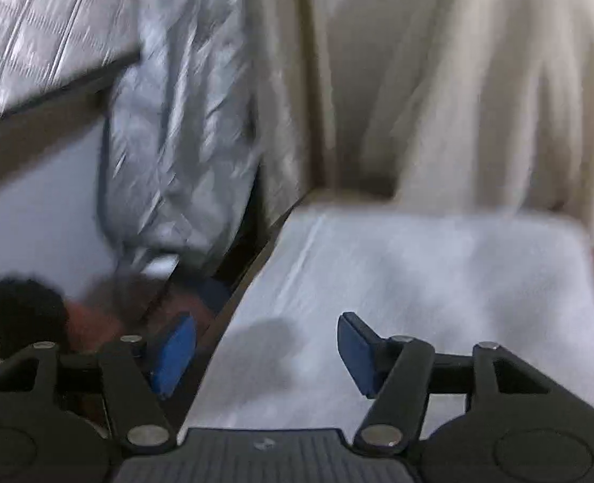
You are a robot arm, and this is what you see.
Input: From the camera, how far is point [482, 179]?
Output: 80.6 centimeters
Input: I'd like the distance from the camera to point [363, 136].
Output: 108.2 centimeters
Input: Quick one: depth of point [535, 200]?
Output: 75.7 centimeters
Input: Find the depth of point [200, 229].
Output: 83.8 centimeters
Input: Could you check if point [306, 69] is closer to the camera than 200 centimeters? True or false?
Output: True
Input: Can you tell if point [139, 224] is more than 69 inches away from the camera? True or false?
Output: False
